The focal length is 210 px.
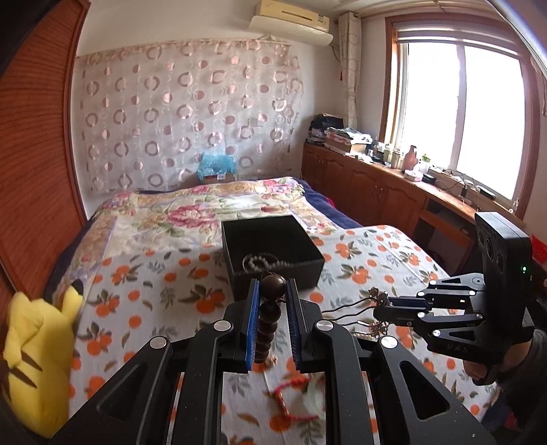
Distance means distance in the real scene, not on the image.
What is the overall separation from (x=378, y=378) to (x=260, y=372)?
17.9 cm

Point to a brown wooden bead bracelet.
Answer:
(268,322)

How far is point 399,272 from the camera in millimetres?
349

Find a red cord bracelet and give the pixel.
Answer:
[283, 393]

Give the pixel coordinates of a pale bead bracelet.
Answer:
(263, 262)

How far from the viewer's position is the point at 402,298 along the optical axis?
0.573ft

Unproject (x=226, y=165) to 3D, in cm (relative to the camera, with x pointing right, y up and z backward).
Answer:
(-45.3, 65.4, -194.6)

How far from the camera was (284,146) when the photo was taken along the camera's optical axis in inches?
83.45

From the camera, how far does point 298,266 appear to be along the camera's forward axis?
26.9cm

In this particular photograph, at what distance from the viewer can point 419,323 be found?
0.137 meters

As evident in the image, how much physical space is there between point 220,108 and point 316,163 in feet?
3.701

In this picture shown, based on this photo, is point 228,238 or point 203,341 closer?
point 203,341

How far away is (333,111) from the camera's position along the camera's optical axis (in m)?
2.085

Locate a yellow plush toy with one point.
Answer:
(37, 359)

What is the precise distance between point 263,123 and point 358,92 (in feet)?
3.608

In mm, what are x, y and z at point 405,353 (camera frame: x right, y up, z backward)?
(47, -43, -55)

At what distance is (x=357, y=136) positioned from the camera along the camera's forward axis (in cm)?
159.9

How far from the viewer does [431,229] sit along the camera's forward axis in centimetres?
120.2

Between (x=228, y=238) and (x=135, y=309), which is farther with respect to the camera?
(x=228, y=238)

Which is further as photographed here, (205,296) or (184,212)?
(184,212)

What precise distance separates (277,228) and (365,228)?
237mm
